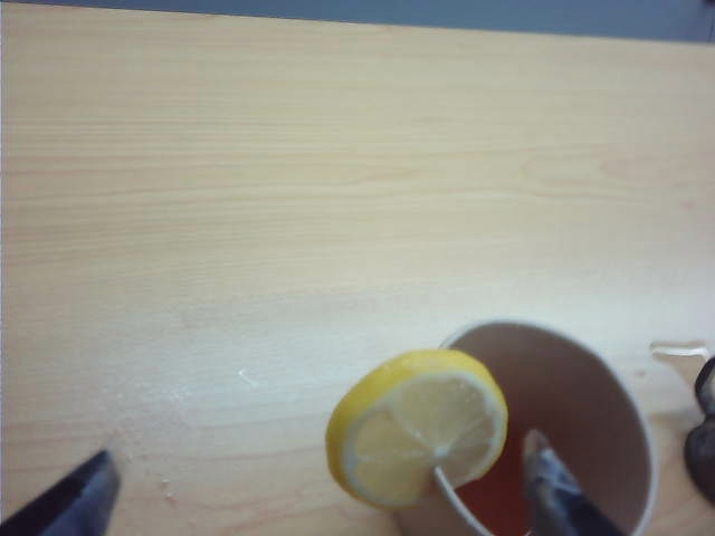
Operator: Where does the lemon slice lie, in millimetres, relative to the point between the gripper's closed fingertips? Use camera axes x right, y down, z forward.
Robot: 26, 0, 40
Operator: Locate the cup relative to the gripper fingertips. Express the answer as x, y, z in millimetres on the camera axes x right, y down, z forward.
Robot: 78, 5, 85
